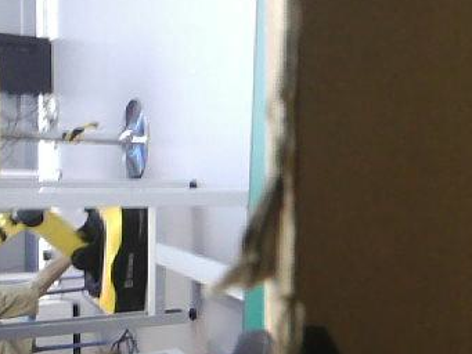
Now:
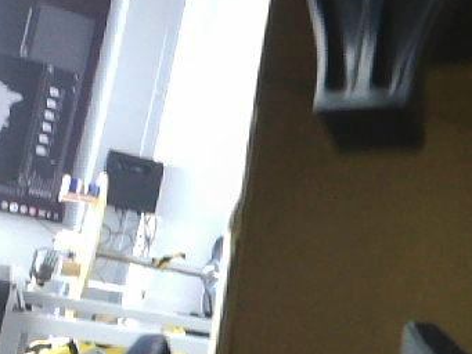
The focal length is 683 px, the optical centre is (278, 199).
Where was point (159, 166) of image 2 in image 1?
[46, 42]
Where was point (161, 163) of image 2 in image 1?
[47, 39]
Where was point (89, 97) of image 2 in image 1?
out of view
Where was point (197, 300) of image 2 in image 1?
[119, 169]
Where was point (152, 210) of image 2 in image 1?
[49, 90]
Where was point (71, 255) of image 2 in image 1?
out of view
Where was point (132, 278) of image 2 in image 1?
[44, 159]
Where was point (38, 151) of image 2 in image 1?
out of view
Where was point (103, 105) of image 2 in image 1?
out of view
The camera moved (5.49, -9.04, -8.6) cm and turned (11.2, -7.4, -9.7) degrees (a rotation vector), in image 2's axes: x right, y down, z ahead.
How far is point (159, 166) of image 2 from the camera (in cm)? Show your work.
Match in image 1: (46, 42)
Lens distortion: small
With the camera's turn undone = (46, 42) rotated by (-11.2, 7.4, 9.7) degrees = (162, 153)
Parallax in y = 153 - 166 = -13 px
Pixels from centre = 153 - 199 = -46 px
Depth = (focal length * move down - pixels from centre * move ahead) / parallax = (683 * (-9.04) - (-46) * (-8.6)) / (-13) = (-6174.32 - 395.6) / (-13) = -6569.92 / (-13) = 505.4 cm
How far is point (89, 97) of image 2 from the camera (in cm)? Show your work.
Match in image 1: out of view, so can't triangulate
Depth: about 494.9 cm
